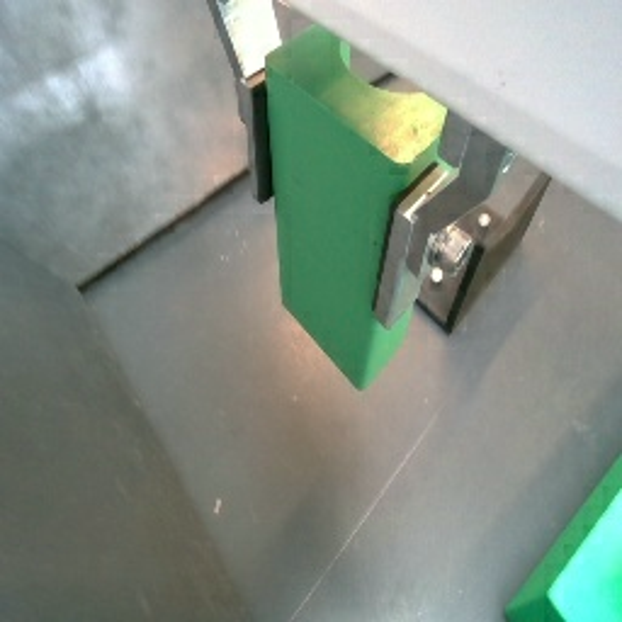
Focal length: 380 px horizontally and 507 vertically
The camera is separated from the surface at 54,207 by 11.9in.
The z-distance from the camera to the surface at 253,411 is 10.7in.
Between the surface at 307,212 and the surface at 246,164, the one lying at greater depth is the surface at 246,164.
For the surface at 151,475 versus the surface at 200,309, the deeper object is the surface at 200,309.
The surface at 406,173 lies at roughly 4.4in from the camera.
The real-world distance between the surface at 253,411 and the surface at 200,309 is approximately 3.3in.
